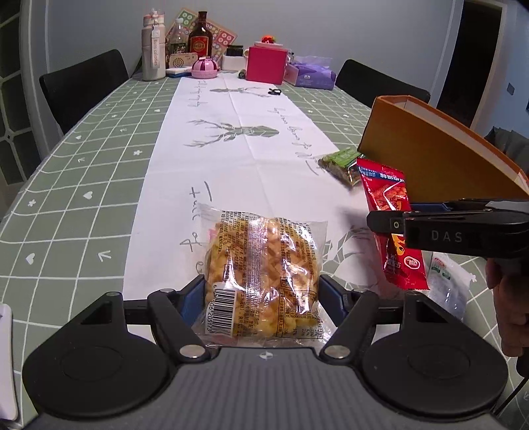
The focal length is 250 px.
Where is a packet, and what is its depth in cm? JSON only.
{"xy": [263, 265], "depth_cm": 14.1}
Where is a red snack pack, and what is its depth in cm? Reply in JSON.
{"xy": [384, 187], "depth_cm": 22.6}
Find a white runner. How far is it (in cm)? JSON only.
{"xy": [234, 147], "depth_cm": 35.0}
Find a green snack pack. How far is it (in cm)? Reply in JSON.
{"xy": [340, 163], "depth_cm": 31.4}
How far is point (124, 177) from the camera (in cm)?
27.1
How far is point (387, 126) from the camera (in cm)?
28.6
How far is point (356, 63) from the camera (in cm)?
79.0
